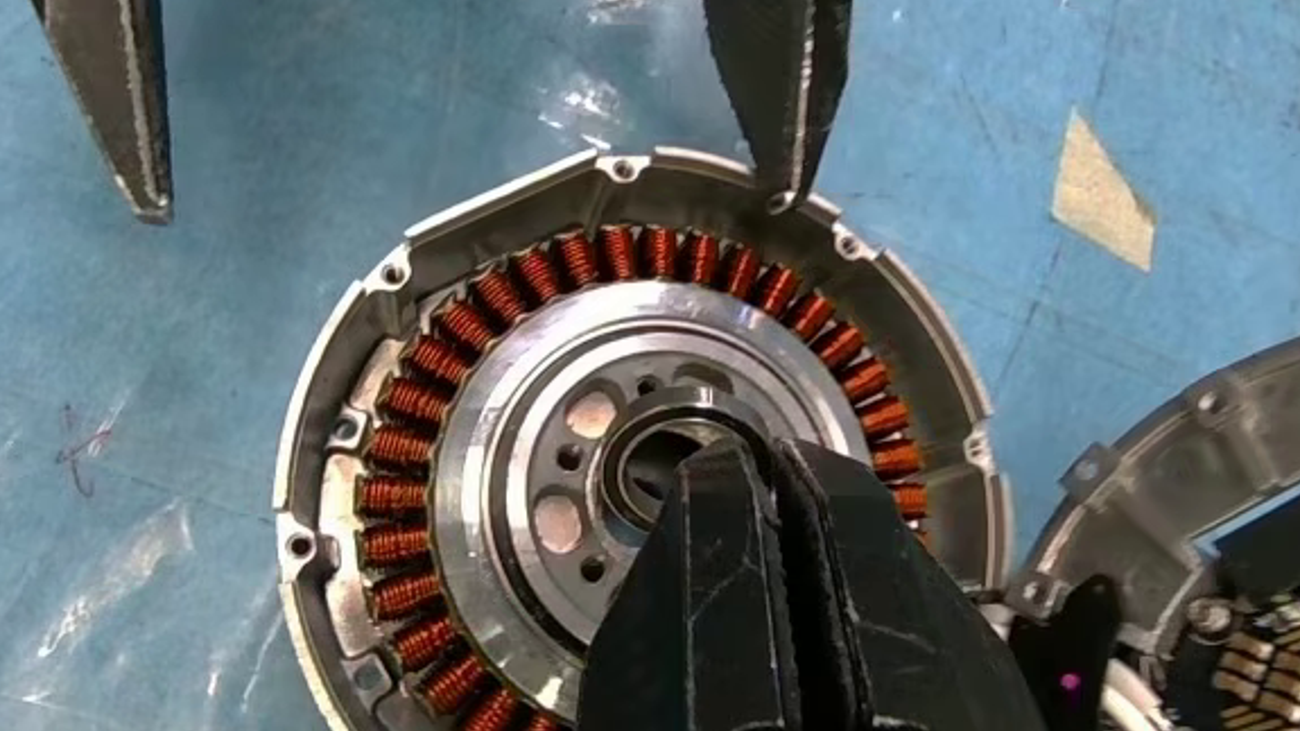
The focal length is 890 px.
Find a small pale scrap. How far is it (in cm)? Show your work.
Pixel: (1097, 204)
Edges: (1060, 155), (1147, 271)
Span in the image = √((1147 − 1060)² + (271 − 155)²) = 145 px
Actual span ≈ 3.0 cm
Distance = focal length × actual span ÷ span in the image = 890 × 3.0 ÷ 145 = 18.4 cm
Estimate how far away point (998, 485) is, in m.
0.12
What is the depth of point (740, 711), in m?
0.06
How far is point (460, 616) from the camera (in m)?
0.10
